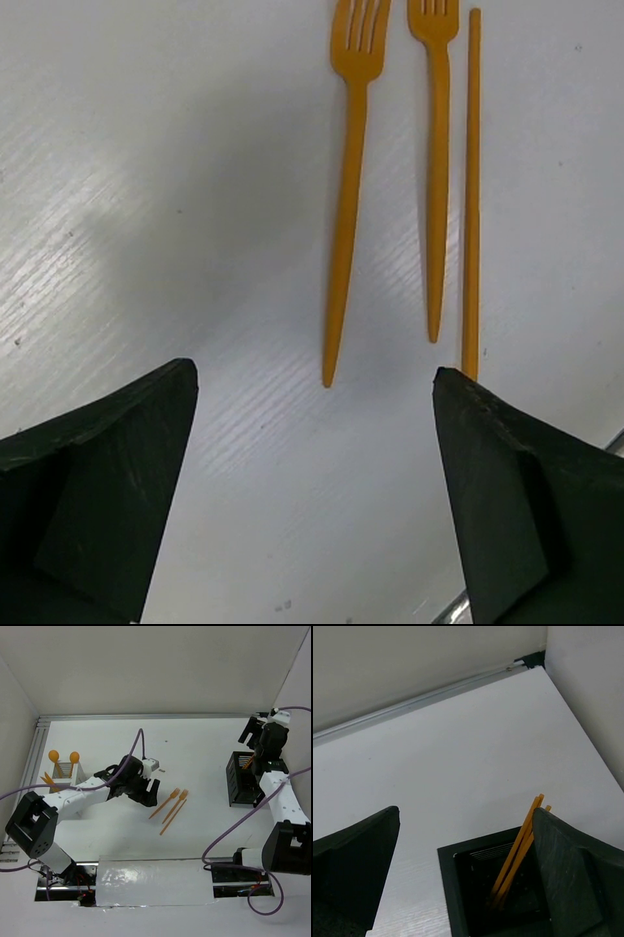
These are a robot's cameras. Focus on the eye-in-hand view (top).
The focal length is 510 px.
Which one is closer to the lens, the spot at 428,523 or the knife @ 472,195, in this image?
A) the spot at 428,523 B) the knife @ 472,195
B

How much farther from the camera is the spot at 397,229 than the spot at 76,267?
A) 0.3 in B) 1.2 in C) 0.6 in
B

What distance is the forks @ 353,169 from the camera at?
A) 8.4 in B) 17.8 in
A

Determine whether the spot at 41,368 is positioned farther from the camera than the spot at 10,497.
A) No B) Yes
B

Let me know the depth of the spot at 417,556.
A) 10.8 in B) 20.6 in C) 75.1 in D) 39.3 in
A

Estimate depth: the spot at 507,581.
A) 3.3 in B) 6.8 in C) 1.6 in
A

